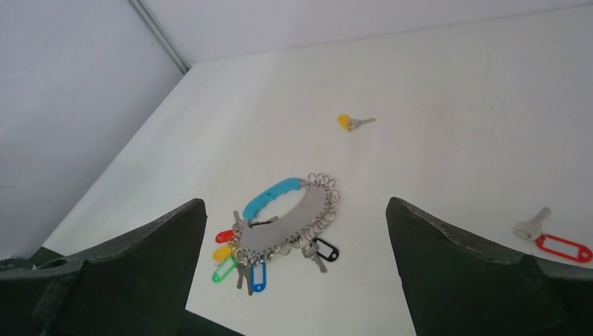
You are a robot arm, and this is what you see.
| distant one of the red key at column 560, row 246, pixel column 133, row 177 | pixel column 133, row 177 |
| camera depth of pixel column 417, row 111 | 0.528 m |
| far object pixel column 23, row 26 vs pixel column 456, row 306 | pixel column 23, row 26 |
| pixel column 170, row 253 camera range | 0.105 m |
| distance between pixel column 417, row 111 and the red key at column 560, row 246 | 0.285 m |
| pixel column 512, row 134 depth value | 0.436 m |
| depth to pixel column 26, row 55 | 0.691 m |
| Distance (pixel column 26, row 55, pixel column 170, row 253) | 0.879 m |
